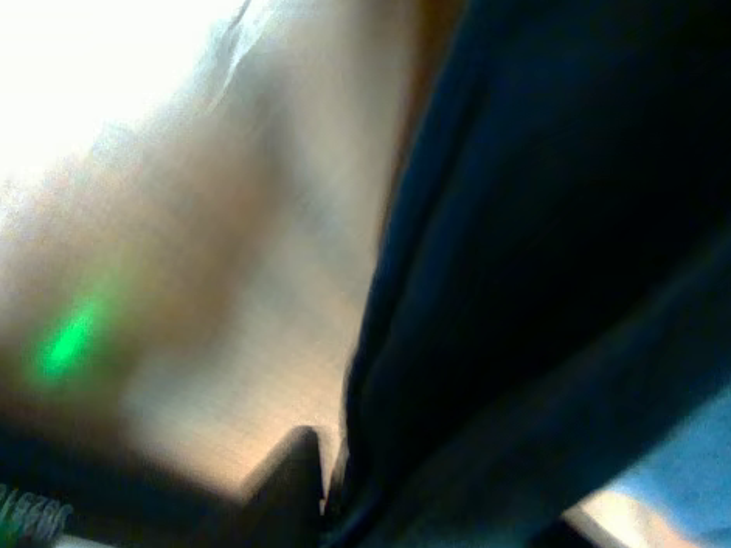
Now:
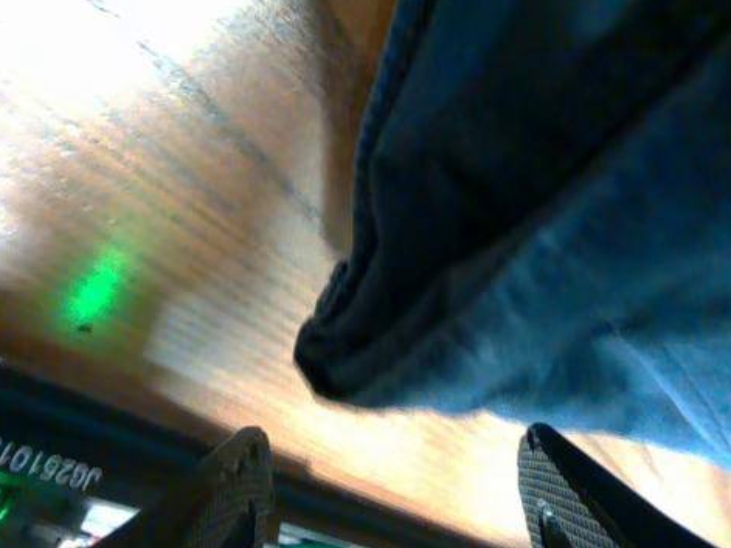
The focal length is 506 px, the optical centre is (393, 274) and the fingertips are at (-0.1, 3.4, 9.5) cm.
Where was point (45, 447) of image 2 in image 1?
[16, 492]
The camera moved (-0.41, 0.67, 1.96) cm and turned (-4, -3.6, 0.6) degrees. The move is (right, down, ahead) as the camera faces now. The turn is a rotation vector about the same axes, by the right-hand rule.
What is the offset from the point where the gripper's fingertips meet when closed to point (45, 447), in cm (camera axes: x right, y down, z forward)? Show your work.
Same point in image 1: (16, 492)
Lens distortion: small
Corrected for the turn = (16, 492) rotated by (4, 3.6, -0.6) degrees = (74, 447)
Disparity in x = 74 - 45 = 29 px
Pixels from centre = 74 - 393 = -319 px
Depth = (focal length * move right - pixels from centre * move ahead) / disparity = (506 * (-0.41) - (-319) * 1.96) / 29 = (-207.46 - (-625.24)) / 29 = 417.78 / 29 = 14.4 cm
Right of the camera = (x - centre x) * depth / focal length = (45 - 393) * 14.4 / 506 = -9.9 cm
Down from the camera = (y - centre y) * depth / focal length = (447 - 274) * 14.4 / 506 = 4.9 cm
Offset = (right, down, depth) - fingertips = (-9.9, 4.9, 14.4) - (-0.1, 3.4, 9.5) = (-9.8, 1.5, 4.9) cm
If I closed now, would that point be between the fingertips? no
